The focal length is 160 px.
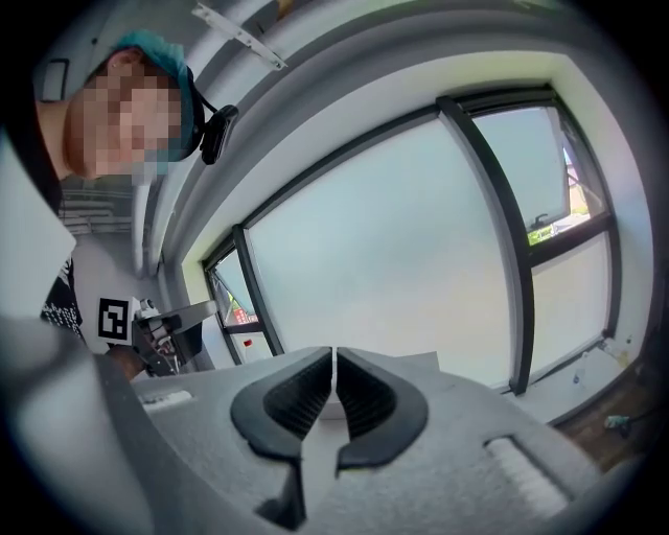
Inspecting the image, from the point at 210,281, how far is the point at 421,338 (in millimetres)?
2134

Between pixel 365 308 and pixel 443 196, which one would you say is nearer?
pixel 443 196

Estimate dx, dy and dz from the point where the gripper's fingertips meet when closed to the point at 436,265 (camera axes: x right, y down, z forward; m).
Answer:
(0.503, -0.059, 0.605)

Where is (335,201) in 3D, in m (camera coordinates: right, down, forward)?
(-0.010, -0.394, 0.901)

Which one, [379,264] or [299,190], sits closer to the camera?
[379,264]

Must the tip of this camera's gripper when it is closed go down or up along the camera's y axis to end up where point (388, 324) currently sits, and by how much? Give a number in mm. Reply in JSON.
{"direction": "down", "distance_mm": 274}

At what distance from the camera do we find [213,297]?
5.150ft

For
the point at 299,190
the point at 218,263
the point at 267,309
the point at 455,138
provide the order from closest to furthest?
the point at 455,138 → the point at 299,190 → the point at 267,309 → the point at 218,263

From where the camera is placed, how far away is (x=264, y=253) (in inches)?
47.31

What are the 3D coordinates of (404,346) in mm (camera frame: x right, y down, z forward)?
(390, 460, 820)

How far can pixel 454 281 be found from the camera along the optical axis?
679mm

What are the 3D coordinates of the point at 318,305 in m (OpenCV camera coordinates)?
(-0.123, 0.258, 1.035)

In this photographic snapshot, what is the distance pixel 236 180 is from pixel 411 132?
1007 millimetres

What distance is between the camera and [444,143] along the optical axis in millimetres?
600

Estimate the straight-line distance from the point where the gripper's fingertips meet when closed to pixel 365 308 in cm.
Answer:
83.3

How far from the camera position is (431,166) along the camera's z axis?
0.655 m

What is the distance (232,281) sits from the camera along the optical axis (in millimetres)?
1529

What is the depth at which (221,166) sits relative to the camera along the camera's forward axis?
789 millimetres

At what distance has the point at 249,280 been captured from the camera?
3.830 feet

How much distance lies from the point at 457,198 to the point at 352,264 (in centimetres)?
65.3

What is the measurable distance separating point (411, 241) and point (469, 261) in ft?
1.018

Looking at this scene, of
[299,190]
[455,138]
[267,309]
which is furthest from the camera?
[267,309]

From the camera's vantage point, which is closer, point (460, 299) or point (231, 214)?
point (460, 299)

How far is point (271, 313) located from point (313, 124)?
1.287 metres

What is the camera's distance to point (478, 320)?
63.4 cm

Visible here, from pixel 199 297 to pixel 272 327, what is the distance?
1.077m

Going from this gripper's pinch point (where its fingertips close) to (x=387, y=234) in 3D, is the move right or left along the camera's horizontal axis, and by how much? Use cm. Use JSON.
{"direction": "right", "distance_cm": 27.2}
